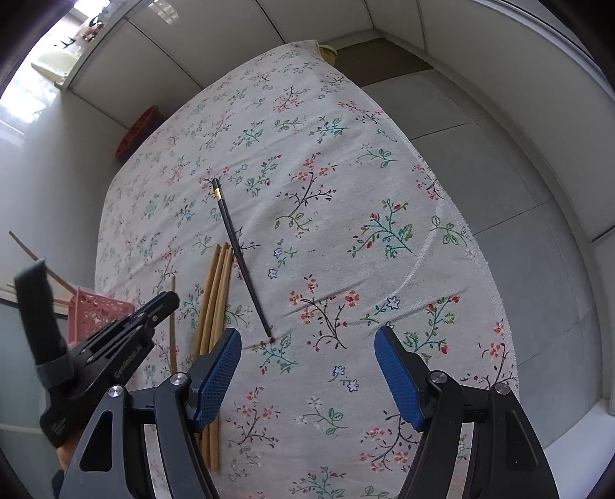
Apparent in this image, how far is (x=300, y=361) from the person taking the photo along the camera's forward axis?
0.17 m

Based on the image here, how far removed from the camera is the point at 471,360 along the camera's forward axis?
12.3 centimetres

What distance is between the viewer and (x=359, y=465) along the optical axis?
0.13 meters

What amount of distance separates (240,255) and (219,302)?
48 millimetres

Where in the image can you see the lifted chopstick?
(173,319)

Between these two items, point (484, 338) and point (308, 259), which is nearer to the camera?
point (484, 338)

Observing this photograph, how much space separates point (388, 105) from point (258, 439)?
816 mm

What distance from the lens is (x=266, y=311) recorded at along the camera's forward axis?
0.633ft

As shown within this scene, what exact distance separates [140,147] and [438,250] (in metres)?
0.64

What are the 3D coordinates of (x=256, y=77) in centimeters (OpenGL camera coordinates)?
(-8.9, 33.0, -29.8)

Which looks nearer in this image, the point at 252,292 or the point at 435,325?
the point at 435,325

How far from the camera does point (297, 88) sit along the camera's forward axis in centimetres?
25.1

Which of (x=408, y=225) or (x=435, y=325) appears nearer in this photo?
(x=435, y=325)

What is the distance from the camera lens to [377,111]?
218 mm

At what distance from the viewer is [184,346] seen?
222mm

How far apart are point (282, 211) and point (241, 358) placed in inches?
5.36

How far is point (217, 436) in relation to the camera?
181mm

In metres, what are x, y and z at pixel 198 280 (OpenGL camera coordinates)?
(-0.118, -0.012, -0.234)

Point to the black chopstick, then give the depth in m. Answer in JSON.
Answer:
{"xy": [240, 257], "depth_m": 0.214}
